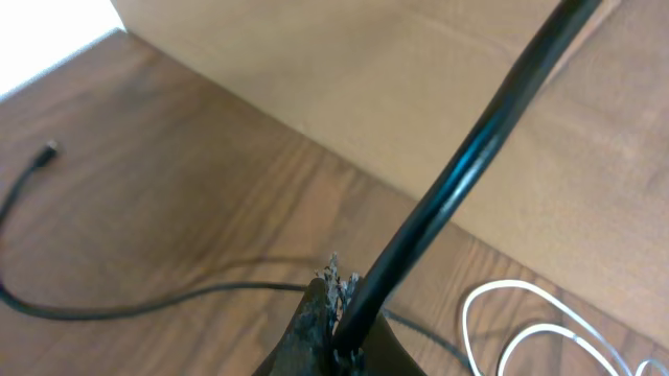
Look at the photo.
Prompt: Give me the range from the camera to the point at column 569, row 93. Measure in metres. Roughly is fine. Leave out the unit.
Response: 0.18

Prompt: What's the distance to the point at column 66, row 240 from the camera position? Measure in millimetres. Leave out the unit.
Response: 274

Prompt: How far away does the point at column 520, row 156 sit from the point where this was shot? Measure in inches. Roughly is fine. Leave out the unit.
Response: 9

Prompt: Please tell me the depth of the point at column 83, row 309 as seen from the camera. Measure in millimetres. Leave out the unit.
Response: 251

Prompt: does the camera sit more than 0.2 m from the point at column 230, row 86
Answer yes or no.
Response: yes

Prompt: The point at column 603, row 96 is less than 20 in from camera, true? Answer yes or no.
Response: yes

